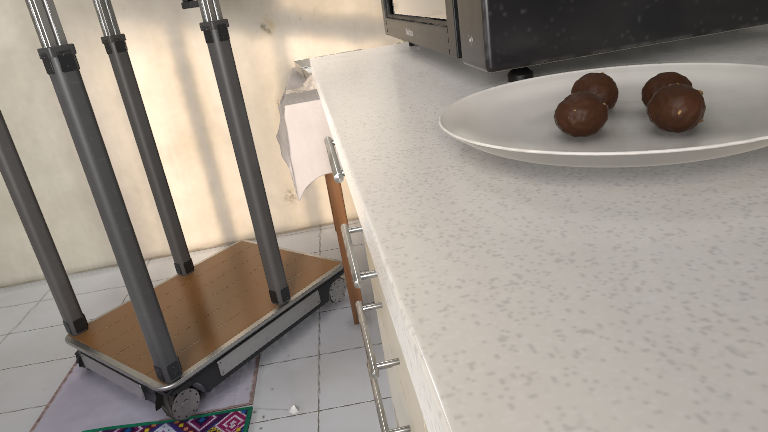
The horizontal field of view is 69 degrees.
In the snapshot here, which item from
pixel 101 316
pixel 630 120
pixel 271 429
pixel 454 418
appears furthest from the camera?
pixel 101 316

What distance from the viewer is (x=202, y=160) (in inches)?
97.31

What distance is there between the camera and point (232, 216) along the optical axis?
2.585 meters

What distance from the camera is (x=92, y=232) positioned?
8.229 ft

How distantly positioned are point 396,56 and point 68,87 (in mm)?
761

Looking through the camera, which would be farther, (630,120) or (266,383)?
(266,383)

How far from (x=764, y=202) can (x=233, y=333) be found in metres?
1.569

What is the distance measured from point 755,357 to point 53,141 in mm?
2687

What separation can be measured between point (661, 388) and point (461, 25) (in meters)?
0.437

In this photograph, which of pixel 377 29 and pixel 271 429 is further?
pixel 377 29

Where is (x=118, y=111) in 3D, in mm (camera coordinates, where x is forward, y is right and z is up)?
(2343, -1122, 442)

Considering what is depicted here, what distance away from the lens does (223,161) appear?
2.488 metres

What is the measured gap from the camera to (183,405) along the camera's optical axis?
4.895 feet

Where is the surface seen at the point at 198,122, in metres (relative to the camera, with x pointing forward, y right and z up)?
(2.411, -0.807, 0.407)

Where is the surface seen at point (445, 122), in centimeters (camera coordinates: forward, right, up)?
(31.8, 3.5, 5.4)

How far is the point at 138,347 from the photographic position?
1.625 meters

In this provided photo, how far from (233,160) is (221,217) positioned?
0.282 metres

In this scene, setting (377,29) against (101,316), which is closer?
(101,316)

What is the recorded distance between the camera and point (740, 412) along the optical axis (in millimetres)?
120

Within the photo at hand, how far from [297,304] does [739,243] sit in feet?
5.458

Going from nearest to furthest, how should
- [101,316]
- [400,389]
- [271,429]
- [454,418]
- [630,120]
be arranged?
1. [454,418]
2. [630,120]
3. [400,389]
4. [271,429]
5. [101,316]

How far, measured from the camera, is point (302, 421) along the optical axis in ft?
4.744

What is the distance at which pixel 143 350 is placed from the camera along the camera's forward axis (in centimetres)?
160.7
